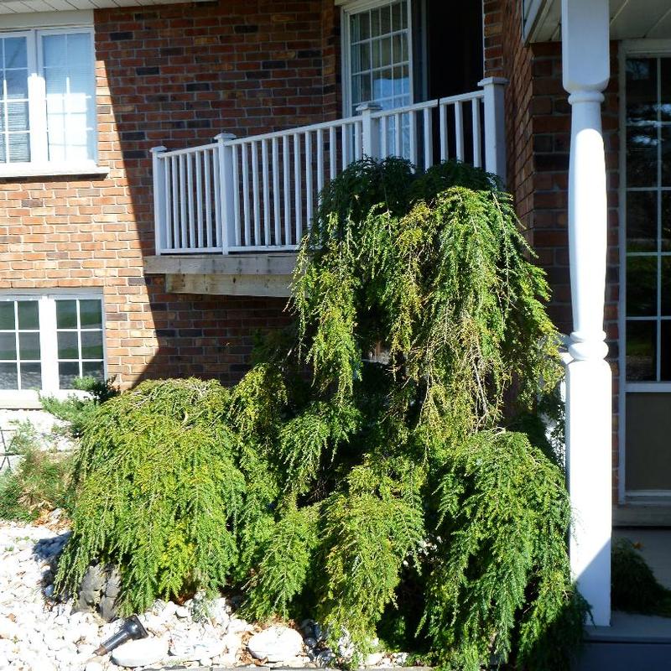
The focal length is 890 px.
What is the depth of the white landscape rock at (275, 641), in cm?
415.6
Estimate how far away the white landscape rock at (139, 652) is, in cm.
419.5
